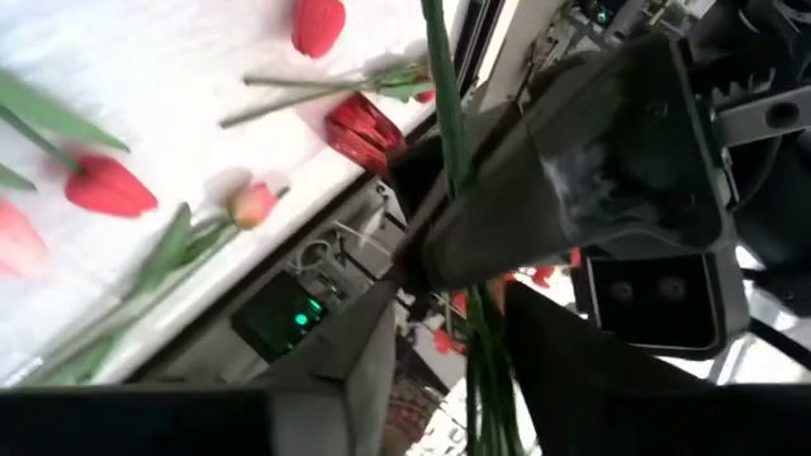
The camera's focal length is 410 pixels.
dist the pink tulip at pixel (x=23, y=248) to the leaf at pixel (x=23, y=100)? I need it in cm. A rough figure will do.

8 cm

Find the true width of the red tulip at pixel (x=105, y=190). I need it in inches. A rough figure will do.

1 in

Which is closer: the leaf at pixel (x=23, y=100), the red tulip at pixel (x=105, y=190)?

the leaf

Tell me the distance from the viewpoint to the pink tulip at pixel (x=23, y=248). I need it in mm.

214 mm

